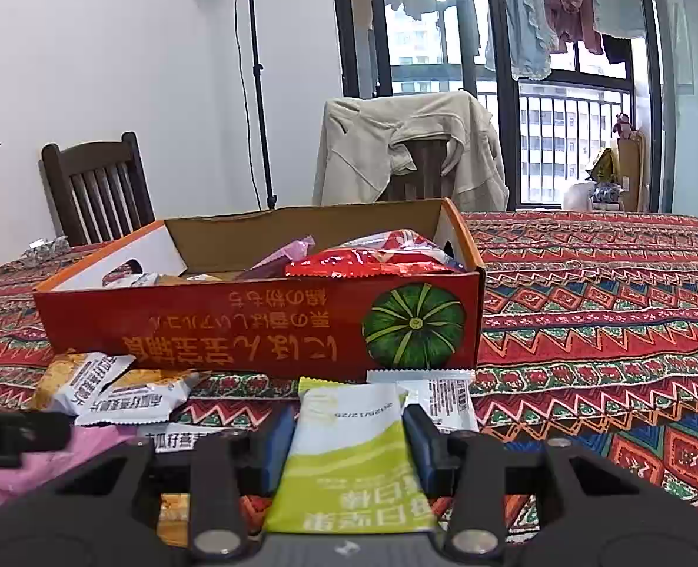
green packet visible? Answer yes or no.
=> Yes
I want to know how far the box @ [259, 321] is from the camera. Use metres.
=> 0.254 m
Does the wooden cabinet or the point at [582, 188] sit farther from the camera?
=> Not found
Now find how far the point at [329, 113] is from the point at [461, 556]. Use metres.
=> 1.239 m
